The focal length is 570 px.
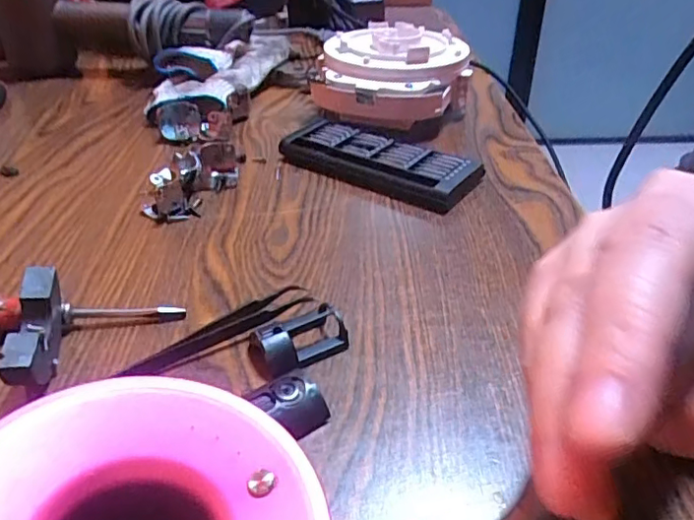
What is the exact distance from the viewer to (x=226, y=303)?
12.92 inches

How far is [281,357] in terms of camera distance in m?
0.284

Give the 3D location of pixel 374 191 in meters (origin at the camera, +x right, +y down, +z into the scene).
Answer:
(0.021, -0.052, 0.439)

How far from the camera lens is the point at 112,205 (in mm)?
421

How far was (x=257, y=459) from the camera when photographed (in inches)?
5.25

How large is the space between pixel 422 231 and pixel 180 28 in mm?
389

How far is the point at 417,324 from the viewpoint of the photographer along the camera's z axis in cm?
31.4

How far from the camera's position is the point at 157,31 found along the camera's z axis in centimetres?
62.5

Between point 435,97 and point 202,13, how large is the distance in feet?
0.921

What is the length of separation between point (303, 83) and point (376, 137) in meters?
0.173

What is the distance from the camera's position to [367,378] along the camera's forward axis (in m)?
0.282

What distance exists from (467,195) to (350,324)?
16.4 cm

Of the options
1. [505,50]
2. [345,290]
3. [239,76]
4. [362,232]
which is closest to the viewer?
[345,290]

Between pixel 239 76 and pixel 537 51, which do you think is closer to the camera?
pixel 239 76

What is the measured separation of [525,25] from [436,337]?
73.60 inches

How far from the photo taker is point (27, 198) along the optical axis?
16.71 inches

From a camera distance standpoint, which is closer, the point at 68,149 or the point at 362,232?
the point at 362,232

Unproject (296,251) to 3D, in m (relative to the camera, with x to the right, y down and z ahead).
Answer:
(-0.033, -0.005, 0.373)

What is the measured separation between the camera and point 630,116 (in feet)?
7.633

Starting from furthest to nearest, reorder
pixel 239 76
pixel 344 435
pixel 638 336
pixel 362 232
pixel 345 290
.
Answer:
1. pixel 239 76
2. pixel 362 232
3. pixel 345 290
4. pixel 344 435
5. pixel 638 336

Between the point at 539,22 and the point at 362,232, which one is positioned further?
the point at 539,22

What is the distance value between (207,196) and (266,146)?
0.347ft

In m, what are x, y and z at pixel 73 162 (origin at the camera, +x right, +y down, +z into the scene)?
(-0.226, -0.081, 0.474)
